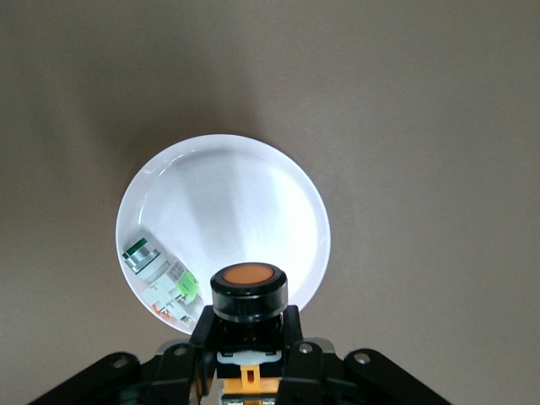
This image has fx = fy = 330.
the orange switch at column 247, row 290 vs the pink plate at column 229, row 203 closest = the orange switch
range to the point at column 174, row 386 = 4 inches
nearer of the point at column 309, row 338 and the point at column 160, row 160 = the point at column 309, row 338
closest between the point at column 20, row 197 and the point at column 197, row 360 = the point at column 197, row 360
camera-to-point at column 114, row 84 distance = 11 inches
